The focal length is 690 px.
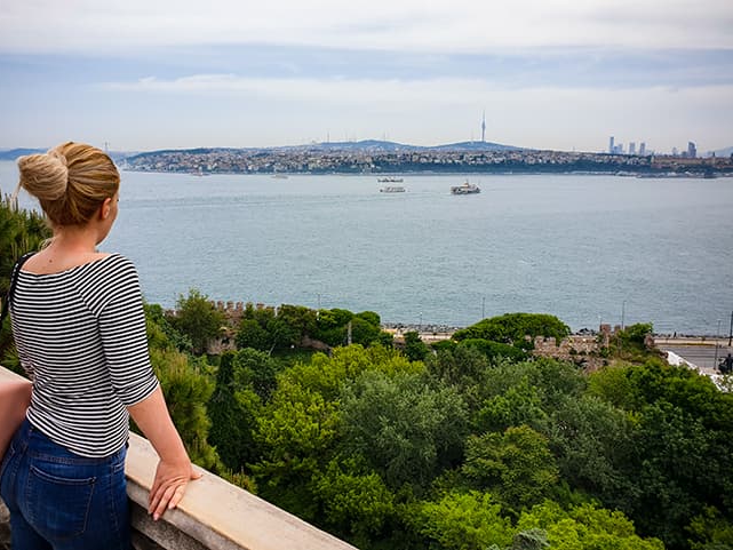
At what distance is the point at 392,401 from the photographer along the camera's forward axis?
15065 millimetres

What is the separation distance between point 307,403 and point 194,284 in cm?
4424

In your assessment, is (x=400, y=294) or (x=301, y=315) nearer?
(x=301, y=315)

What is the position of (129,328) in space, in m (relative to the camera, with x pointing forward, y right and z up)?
(1.36, -0.47, -0.11)

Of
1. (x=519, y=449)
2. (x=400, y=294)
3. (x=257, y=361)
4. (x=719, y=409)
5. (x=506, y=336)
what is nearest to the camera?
(x=519, y=449)

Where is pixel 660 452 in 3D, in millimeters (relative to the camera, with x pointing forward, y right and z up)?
(15087, 6400, -3863)

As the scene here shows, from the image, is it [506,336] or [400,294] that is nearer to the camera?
[506,336]

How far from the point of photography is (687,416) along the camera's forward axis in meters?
15.9

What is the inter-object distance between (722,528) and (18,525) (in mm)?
14967

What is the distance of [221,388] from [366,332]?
1957cm

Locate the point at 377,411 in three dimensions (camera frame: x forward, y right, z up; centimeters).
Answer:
(1492, 25, -295)

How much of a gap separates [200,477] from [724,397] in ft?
56.0

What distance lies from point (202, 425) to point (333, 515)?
8.79 meters

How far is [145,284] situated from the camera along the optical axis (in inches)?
2337

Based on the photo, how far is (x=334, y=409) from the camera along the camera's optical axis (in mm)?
16849

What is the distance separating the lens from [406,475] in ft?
48.0

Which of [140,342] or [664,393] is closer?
[140,342]

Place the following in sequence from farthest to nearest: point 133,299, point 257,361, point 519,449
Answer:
point 257,361 → point 519,449 → point 133,299

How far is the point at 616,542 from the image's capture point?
10.6 meters

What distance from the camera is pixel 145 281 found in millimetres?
59609

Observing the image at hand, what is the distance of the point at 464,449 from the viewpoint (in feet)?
49.0

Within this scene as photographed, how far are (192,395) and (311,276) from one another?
57330mm

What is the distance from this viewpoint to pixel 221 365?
17241mm
